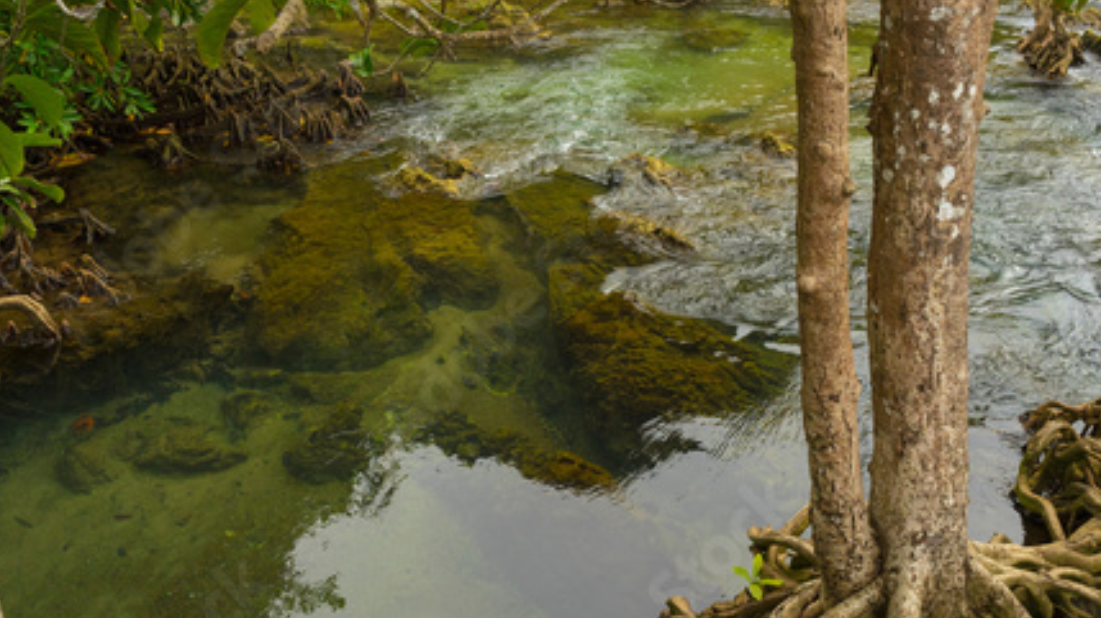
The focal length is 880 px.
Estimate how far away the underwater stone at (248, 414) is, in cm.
489.1
